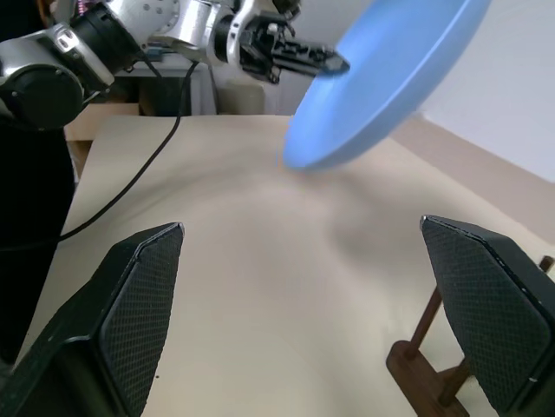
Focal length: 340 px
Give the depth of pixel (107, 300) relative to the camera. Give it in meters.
0.061 meters
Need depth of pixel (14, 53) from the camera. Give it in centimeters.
27.7 centimeters
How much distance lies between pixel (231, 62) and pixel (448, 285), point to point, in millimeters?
323 millimeters
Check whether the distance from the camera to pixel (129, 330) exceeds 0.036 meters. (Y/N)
Y
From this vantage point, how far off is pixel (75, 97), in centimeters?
30.8 centimeters
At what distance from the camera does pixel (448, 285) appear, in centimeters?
8.9 centimeters
